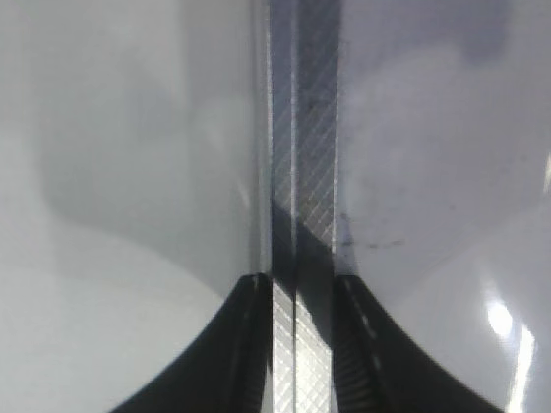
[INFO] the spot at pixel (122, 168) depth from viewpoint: 0.109 metres
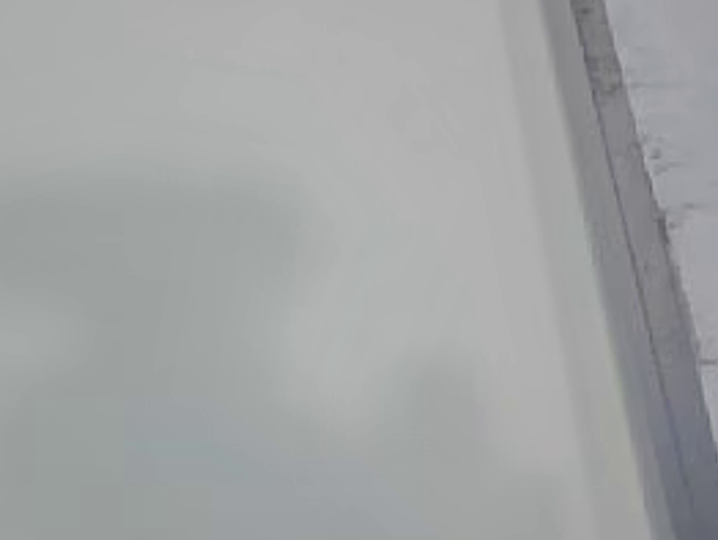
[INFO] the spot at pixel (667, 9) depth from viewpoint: 0.428 metres
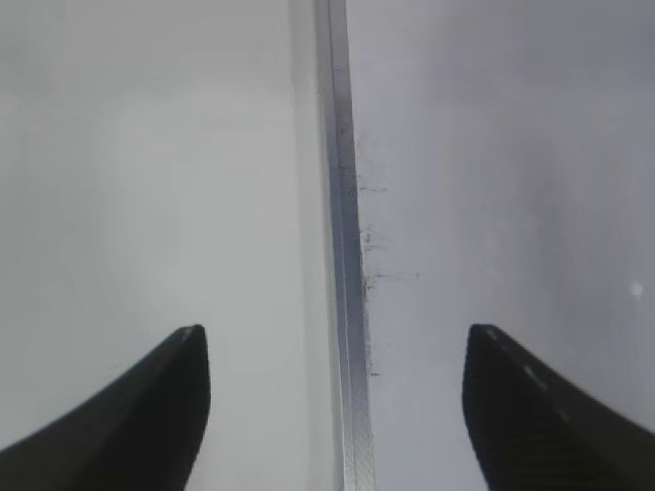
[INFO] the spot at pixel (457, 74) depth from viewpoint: 0.299 metres
